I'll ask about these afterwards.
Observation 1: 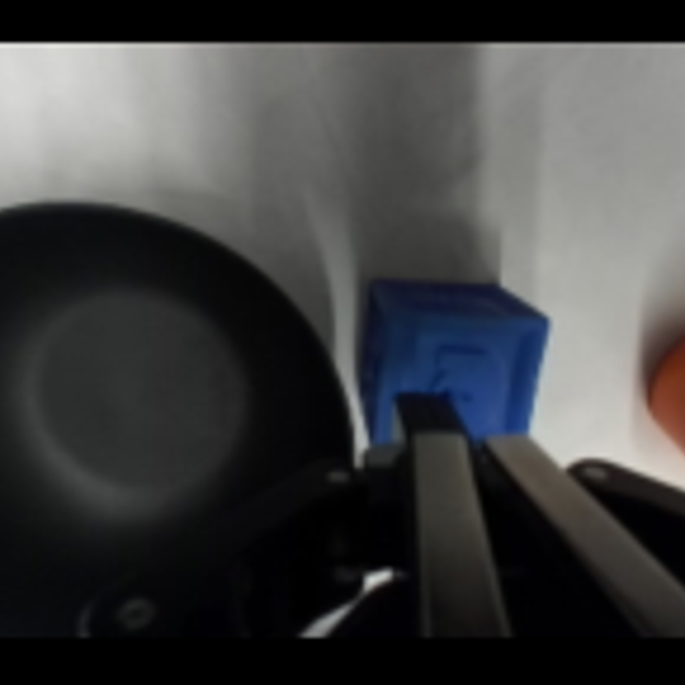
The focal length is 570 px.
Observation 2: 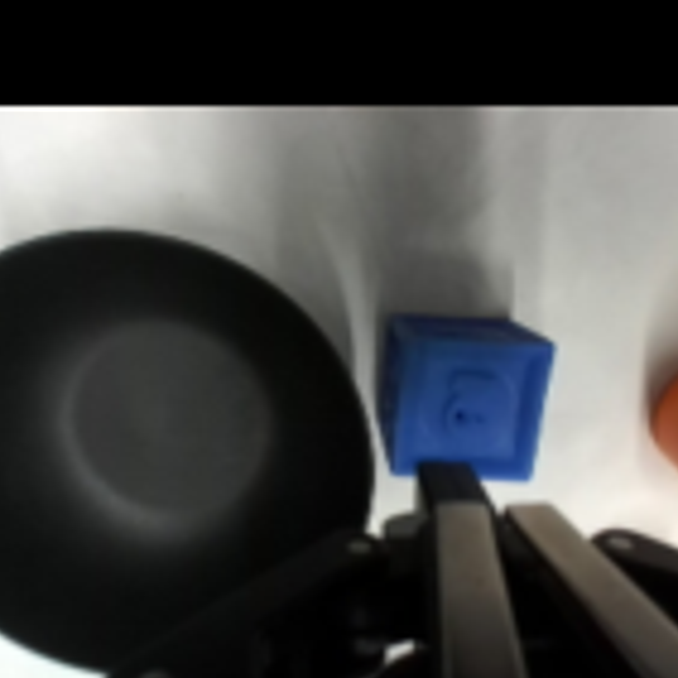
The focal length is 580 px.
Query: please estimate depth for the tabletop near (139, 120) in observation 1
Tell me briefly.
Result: Depth: 21.8 centimeters.
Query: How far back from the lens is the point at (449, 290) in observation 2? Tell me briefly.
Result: Approximately 26.1 centimeters.
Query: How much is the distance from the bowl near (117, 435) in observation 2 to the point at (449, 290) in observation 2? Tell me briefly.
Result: Straight line: 16.5 centimeters.
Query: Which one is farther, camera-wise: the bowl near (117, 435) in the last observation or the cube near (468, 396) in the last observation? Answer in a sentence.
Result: The bowl is the farther one.
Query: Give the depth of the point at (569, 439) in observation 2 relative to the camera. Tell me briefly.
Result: About 27.4 centimeters from the camera.
